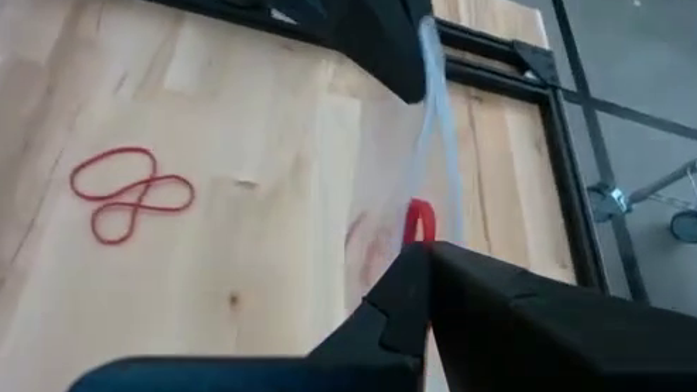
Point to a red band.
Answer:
(412, 222)

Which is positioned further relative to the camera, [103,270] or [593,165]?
[593,165]

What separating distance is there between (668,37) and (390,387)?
9.624 ft

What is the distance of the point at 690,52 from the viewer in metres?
2.272

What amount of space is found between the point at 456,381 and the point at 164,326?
281 millimetres

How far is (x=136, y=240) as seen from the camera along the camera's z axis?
336mm

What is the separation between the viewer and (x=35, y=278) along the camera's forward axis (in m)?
0.308

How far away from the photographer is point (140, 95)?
0.388m

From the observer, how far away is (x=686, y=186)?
1.280m

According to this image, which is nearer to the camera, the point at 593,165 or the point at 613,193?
the point at 613,193

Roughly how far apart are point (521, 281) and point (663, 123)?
2300mm

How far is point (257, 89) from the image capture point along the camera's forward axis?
1.396ft

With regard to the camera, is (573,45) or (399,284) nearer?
(399,284)

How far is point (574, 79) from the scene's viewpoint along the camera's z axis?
183.8cm

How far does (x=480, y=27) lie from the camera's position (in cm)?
56.5

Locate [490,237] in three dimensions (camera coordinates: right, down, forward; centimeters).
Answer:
(13.6, 4.0, 43.2)

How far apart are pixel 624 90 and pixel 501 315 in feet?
7.419

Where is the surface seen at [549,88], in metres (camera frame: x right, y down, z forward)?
(0.243, -0.130, 0.533)
